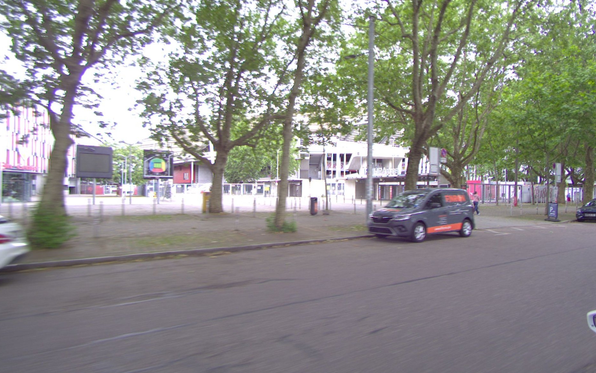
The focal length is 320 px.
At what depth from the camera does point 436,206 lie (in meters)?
11.0

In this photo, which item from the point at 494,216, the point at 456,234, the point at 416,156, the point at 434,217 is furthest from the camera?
the point at 494,216

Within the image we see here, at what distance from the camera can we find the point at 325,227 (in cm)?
1289

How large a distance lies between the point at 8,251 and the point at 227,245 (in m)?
4.75

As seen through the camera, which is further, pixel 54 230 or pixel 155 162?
pixel 155 162

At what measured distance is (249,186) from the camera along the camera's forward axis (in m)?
63.2

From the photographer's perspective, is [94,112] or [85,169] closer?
[94,112]

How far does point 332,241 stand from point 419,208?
3.13 meters

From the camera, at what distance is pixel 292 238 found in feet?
34.3

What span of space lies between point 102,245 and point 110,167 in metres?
24.6

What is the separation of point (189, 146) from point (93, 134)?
4771mm

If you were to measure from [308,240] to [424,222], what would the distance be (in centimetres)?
393

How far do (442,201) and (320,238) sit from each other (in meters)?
4.61

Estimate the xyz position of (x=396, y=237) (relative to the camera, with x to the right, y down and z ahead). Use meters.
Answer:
(3.47, 1.71, 11.10)

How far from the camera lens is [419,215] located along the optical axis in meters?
10.5

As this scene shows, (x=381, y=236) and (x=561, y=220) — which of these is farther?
(x=561, y=220)

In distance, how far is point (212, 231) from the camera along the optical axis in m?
11.6

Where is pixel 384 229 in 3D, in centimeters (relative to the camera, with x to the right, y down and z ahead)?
(289, 137, 1047)

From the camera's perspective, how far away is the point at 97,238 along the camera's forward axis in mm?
9607

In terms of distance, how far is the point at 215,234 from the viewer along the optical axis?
10.8 m

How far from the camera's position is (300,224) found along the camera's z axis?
13764 mm

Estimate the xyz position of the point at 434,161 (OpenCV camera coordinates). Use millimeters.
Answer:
(6436, -1125, 14923)

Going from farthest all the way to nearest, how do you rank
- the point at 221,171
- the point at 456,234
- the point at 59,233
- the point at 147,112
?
the point at 147,112 > the point at 221,171 > the point at 456,234 > the point at 59,233
